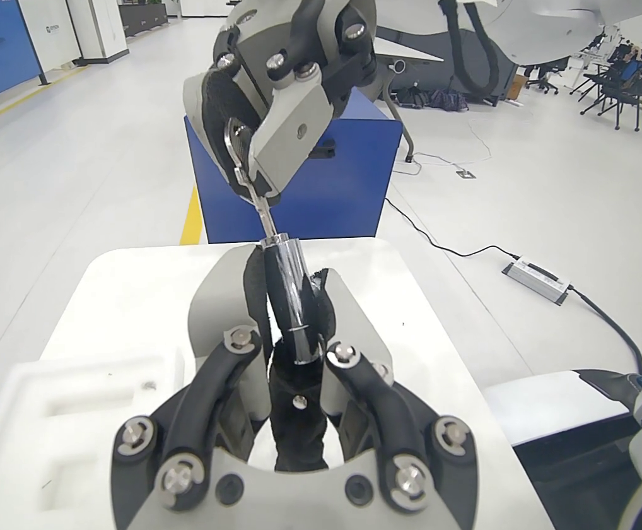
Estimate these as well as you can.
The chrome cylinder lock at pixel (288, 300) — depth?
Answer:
11.3 cm
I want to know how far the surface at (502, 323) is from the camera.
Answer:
135.8 cm
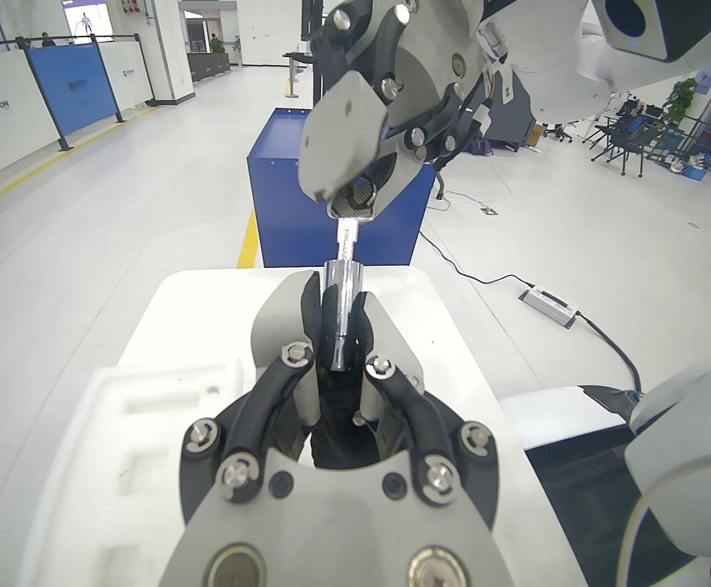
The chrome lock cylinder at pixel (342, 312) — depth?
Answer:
11.3 cm
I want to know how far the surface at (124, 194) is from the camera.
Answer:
214.2 cm
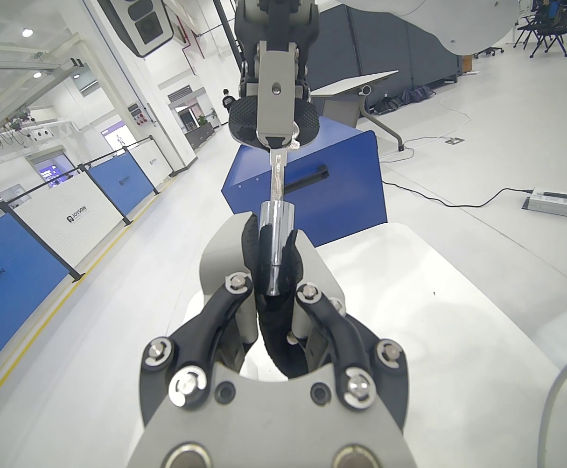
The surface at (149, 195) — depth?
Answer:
487.8 cm
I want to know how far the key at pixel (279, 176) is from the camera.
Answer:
13.6 cm
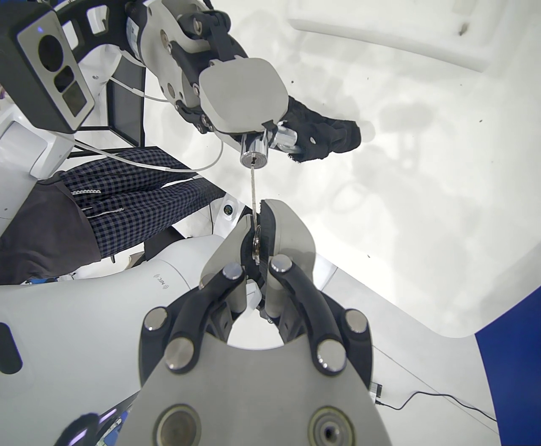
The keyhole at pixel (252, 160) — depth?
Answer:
13.4 cm
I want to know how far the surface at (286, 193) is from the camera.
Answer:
46.6 cm
